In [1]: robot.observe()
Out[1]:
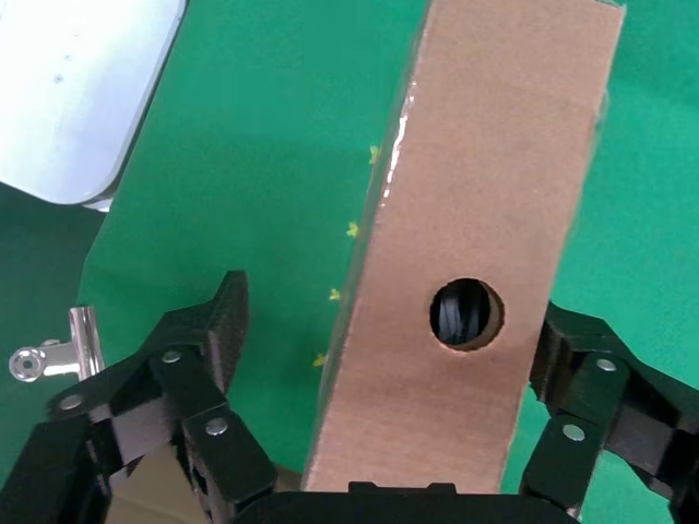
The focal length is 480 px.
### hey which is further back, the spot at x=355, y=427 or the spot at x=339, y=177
The spot at x=339, y=177

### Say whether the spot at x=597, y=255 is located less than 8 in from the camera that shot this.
No

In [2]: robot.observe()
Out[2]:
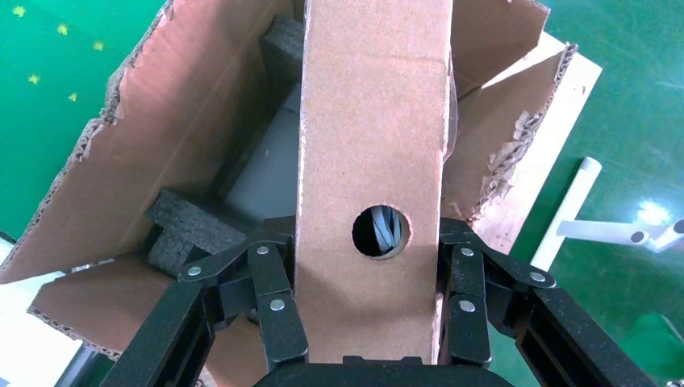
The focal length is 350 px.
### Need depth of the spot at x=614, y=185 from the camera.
~49.2 in

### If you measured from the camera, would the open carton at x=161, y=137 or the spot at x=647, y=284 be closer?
The open carton at x=161, y=137

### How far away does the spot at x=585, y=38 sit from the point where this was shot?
~47.3 in

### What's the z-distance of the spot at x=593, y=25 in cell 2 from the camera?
~47.3 in

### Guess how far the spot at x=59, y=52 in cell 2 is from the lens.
~17.5 in

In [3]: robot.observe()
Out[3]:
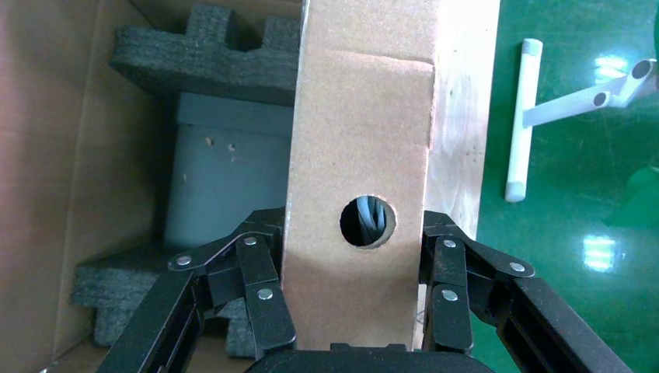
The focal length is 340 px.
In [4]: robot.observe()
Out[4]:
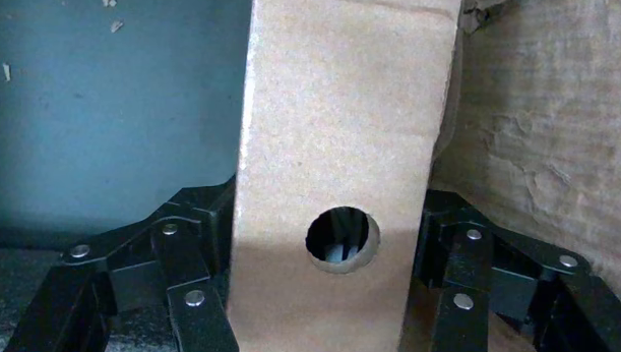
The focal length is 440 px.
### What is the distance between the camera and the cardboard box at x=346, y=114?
~4.6 in

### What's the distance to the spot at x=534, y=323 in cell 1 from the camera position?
~4.9 in

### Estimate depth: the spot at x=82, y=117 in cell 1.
~28.4 in

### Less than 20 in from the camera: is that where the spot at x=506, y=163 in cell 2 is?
Yes

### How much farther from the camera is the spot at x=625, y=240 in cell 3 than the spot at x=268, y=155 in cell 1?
34.0 in

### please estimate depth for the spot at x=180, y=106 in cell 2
~13.9 in

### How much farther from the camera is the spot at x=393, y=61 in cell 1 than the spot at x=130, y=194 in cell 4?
3.3 in

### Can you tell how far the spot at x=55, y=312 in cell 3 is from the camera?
~12.9 in

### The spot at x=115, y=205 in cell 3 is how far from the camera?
~16.0 in

